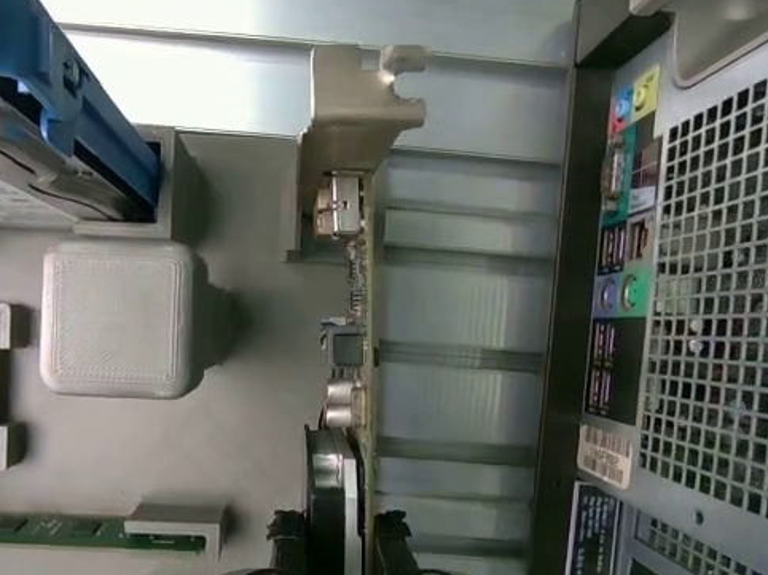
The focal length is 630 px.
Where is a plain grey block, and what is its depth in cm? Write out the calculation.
Location: (118, 317)
Edges: (124, 396), (127, 240)
Size in pixels = √((127 - 124)² + (396 - 240)²) = 156 px
Physical size ≈ 2.8 cm
Depth = focal length × physical size / size in pixels = 630 × 2.8 / 156 = 11.3 cm
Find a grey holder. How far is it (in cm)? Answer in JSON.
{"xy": [179, 520], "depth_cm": 23.6}
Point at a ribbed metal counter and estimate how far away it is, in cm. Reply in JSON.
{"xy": [464, 34], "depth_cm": 25.4}
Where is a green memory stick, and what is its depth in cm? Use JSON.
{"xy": [18, 528], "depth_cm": 23.9}
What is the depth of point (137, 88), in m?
0.26
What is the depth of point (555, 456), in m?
0.25
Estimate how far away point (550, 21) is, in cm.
25.4
